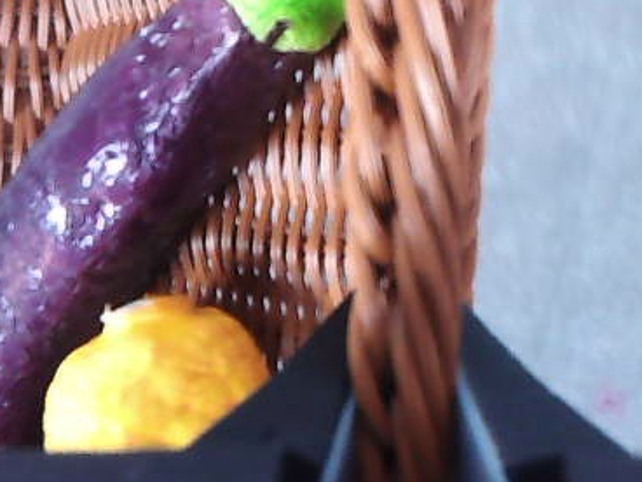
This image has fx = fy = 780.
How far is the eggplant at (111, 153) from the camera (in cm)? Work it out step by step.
Physical size ≈ 4.0 cm
Edges: (59, 114), (196, 216)
Apparent size = √((196 - 59)² + (216 - 114)²) = 171 px
Distance from the camera = focal length · physical size / apparent size = 780 · 4.0 / 171 = 18.2 cm
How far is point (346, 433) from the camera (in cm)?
8.4
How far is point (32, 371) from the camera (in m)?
0.189
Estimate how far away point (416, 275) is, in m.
0.095
